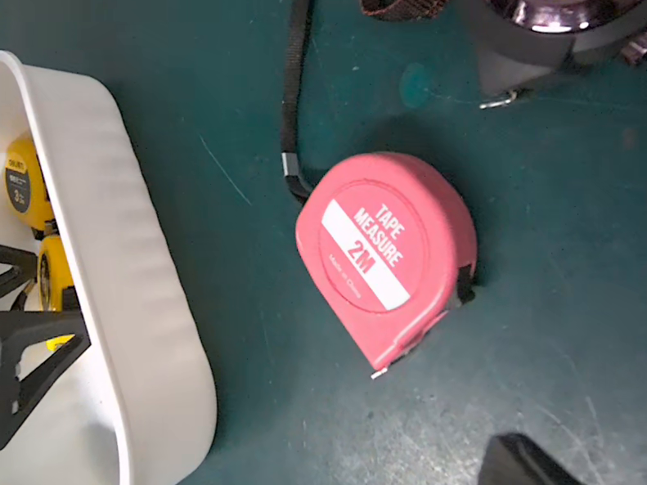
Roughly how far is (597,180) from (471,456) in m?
0.095

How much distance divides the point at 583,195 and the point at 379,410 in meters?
0.103

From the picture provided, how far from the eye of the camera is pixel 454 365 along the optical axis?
0.693 feet

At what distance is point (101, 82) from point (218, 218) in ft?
0.419

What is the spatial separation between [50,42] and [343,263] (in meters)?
0.281

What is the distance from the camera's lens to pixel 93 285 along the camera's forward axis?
0.237m

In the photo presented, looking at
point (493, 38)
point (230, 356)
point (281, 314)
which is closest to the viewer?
point (493, 38)

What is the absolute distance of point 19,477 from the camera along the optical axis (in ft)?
1.067

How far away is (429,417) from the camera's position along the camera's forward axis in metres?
0.218

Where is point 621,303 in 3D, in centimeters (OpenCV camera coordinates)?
(8.1, 1.4, 18.1)

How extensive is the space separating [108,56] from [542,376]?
0.268 meters

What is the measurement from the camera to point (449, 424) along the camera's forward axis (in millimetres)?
215

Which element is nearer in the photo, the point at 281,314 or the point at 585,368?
the point at 585,368

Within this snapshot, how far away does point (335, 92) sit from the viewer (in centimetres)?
22.4

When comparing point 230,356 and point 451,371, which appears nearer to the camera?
point 451,371

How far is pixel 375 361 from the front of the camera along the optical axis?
206mm

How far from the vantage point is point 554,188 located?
7.32 inches

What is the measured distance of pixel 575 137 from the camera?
18.1cm

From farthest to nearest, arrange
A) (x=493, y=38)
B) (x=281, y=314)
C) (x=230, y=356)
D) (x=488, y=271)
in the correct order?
(x=230, y=356), (x=281, y=314), (x=488, y=271), (x=493, y=38)

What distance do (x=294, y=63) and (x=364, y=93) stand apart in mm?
35

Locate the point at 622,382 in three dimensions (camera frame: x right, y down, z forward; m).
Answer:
(0.081, 0.035, 0.184)

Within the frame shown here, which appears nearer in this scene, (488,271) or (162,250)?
(488,271)

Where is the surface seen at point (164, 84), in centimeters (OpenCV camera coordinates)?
(-8.6, -8.1, 28.3)
